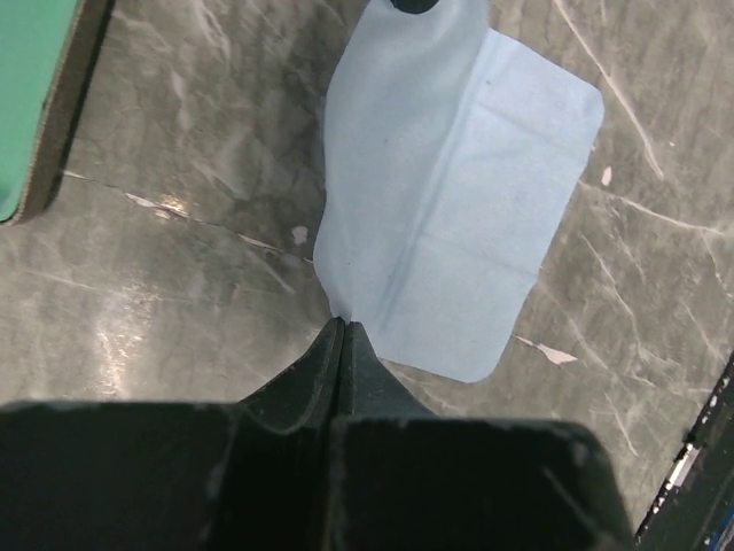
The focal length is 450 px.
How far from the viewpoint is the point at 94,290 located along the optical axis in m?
0.16

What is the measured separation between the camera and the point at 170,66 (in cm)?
14.9

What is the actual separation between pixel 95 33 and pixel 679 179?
0.822 ft

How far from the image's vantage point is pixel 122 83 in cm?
14.6

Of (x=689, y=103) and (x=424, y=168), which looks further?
(x=689, y=103)

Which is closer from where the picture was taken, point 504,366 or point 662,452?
point 504,366

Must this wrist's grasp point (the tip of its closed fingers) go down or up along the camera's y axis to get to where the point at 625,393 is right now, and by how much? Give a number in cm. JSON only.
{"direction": "down", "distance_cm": 4.4}

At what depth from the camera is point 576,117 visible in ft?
0.63

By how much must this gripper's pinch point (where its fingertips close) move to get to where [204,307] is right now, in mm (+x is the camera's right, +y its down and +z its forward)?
(-55, -7, 20)

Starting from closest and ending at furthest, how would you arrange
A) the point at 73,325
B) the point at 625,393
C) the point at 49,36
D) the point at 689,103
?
the point at 49,36, the point at 73,325, the point at 689,103, the point at 625,393

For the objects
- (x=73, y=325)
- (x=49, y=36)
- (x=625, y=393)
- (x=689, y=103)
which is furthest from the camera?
(x=625, y=393)

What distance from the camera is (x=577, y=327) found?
0.22m

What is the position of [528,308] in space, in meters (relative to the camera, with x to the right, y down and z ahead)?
(0.076, 0.014, 0.209)

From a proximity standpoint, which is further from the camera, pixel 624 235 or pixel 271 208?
pixel 624 235

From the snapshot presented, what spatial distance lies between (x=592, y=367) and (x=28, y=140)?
0.26 m

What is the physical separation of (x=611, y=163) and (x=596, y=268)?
1.92 inches

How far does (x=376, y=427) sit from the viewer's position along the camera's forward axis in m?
0.03

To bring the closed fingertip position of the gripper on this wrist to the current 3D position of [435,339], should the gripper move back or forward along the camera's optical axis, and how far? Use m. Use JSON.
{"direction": "forward", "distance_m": 0.050}

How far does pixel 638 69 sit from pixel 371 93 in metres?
0.13

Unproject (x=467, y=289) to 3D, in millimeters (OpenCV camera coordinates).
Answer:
(45, 5, 198)

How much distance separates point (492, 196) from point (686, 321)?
0.14 metres

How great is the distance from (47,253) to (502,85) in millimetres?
181

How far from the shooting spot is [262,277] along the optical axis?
173 mm

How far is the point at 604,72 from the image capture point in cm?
19.2

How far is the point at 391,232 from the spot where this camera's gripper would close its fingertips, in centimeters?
5.0

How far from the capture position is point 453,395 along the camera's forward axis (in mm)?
209

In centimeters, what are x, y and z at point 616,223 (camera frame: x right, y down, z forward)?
(11.9, -2.6, 21.2)
